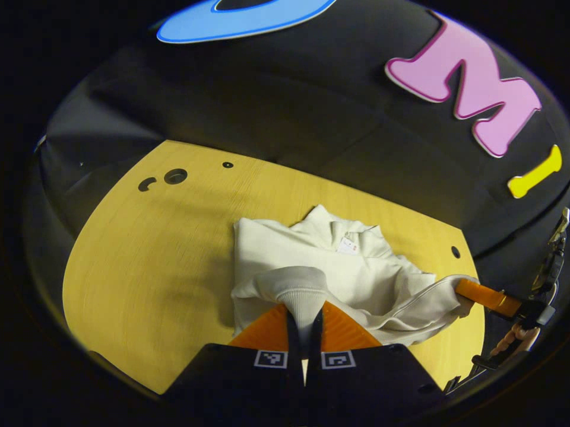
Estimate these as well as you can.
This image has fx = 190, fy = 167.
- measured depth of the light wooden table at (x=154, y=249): 25.5 cm
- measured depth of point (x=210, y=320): 20.8 cm
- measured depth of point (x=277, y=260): 27.8 cm
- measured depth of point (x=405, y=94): 18.9 cm
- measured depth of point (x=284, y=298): 11.9 cm
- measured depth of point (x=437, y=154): 27.1 cm
